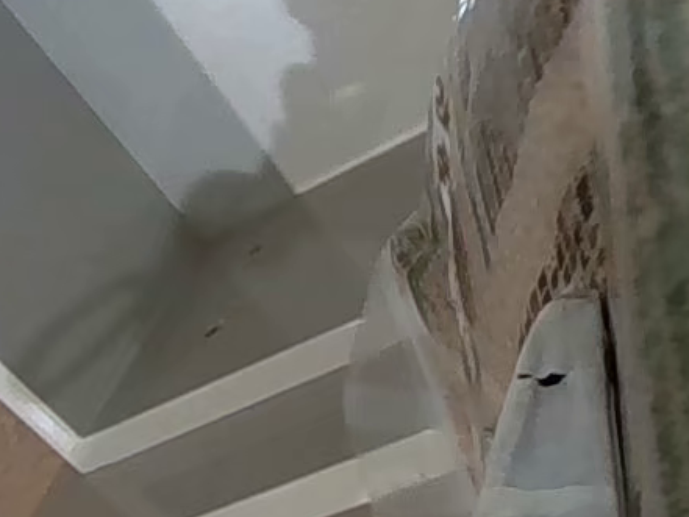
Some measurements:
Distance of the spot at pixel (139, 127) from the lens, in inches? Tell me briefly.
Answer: In this image, the depth of the spot at pixel (139, 127) is roughly 21.3 in.
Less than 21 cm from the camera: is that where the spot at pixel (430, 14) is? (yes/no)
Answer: no
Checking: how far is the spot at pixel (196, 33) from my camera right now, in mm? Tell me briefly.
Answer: In this image, the depth of the spot at pixel (196, 33) is roughly 506 mm.
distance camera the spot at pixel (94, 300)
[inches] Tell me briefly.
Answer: Along the camera's viewing axis, the spot at pixel (94, 300) is 19.0 in out.
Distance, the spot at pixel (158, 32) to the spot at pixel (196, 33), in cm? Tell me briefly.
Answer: Between the spot at pixel (158, 32) and the spot at pixel (196, 33), the distance is 1.8 cm.
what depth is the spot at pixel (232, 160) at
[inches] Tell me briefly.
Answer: The distance between the lens and the spot at pixel (232, 160) is 21.1 in.
